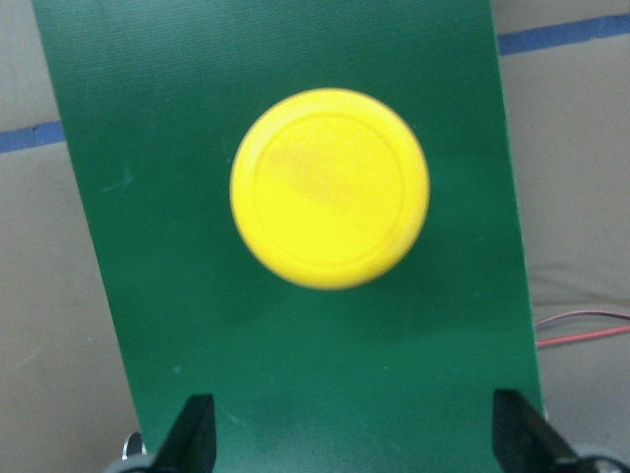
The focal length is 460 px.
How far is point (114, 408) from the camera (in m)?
0.249
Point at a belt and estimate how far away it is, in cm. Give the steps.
Position in the image: (354, 442)
Edges: (91, 237), (519, 232)
Size in the image = √((519 - 91)² + (237 - 232)²) = 428 px
Physical size ≈ 14.9 cm
Depth = focal length · physical size / size in the image = 460 · 14.9 / 428 = 16.0 cm
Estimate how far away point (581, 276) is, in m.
0.237
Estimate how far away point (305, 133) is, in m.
0.122
